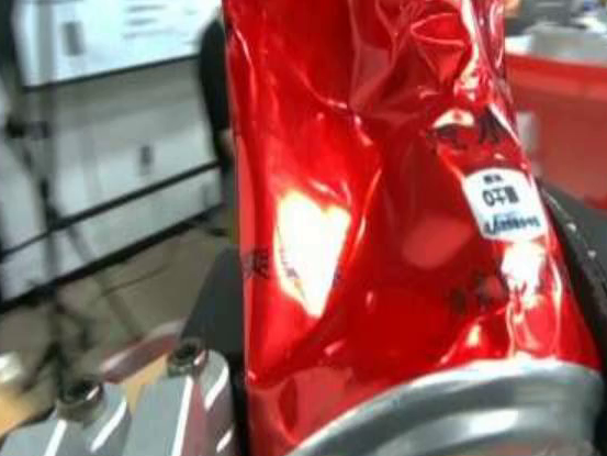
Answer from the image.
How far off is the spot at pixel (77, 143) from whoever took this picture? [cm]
About 259.0 centimeters

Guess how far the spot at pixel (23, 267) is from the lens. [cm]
About 251.7 centimeters

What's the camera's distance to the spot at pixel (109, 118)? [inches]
About 105.0 inches

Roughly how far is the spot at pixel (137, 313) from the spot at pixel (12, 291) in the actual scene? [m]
About 0.558 meters

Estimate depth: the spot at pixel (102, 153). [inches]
About 105.8 inches

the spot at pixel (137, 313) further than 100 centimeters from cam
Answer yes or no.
Yes

